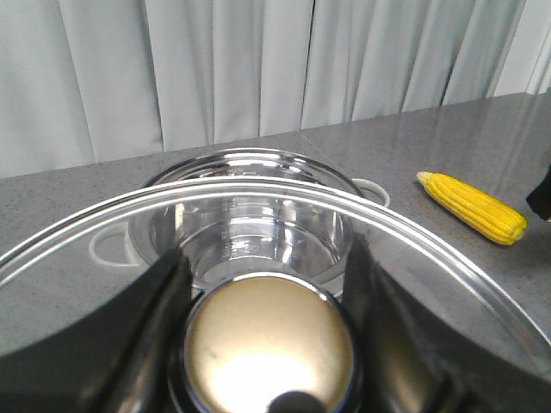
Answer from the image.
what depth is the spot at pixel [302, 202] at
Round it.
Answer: 20 cm
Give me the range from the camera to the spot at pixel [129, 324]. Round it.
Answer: 8 cm
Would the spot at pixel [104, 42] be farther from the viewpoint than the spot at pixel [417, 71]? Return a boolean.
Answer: False
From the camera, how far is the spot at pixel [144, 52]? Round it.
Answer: 66 cm
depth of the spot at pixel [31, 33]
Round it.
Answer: 58 cm
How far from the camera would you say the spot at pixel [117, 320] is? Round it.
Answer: 8 cm
